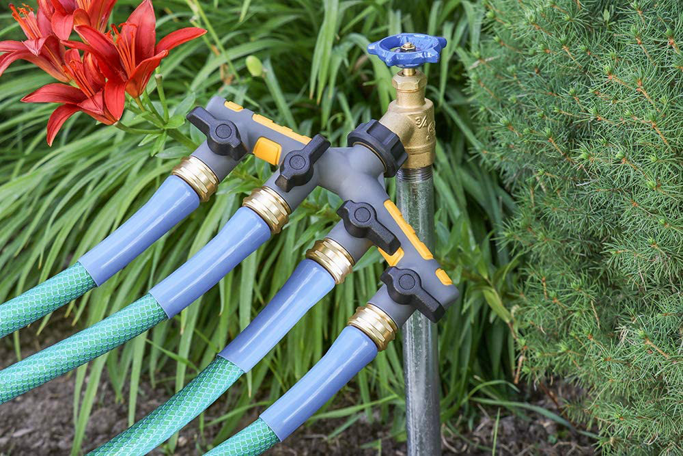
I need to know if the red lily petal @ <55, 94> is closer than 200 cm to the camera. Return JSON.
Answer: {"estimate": true}
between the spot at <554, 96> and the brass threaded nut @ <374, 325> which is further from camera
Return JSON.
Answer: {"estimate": "spot at <554, 96>"}
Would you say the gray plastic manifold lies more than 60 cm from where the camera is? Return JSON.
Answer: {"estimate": true}
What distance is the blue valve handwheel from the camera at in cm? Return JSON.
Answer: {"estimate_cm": 83.8}
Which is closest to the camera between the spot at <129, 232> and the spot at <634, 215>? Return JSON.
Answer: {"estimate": "spot at <129, 232>"}
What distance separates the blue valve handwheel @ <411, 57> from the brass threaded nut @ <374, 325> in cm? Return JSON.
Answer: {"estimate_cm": 20.4}
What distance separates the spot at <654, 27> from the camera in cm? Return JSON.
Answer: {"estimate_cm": 94.4}
